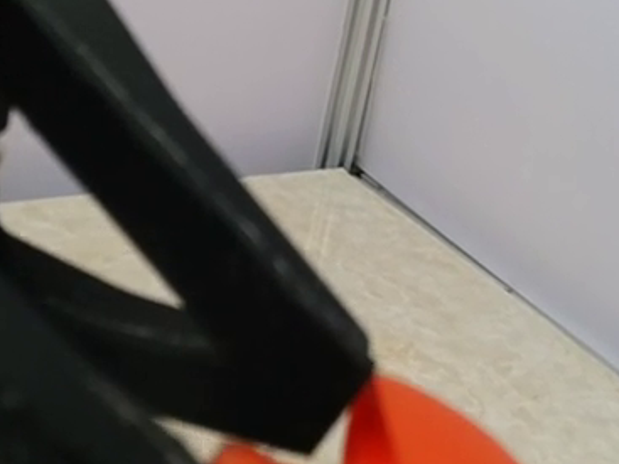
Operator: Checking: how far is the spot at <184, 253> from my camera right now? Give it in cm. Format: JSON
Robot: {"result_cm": 8.9}
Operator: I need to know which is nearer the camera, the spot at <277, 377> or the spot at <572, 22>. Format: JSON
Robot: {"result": "spot at <277, 377>"}
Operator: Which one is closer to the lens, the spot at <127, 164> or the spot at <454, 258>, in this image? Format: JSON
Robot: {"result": "spot at <127, 164>"}
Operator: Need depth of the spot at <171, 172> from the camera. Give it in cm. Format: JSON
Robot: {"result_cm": 8.6}
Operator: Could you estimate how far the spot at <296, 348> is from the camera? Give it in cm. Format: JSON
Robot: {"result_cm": 8.9}
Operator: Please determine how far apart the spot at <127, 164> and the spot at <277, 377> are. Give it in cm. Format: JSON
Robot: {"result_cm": 2.8}
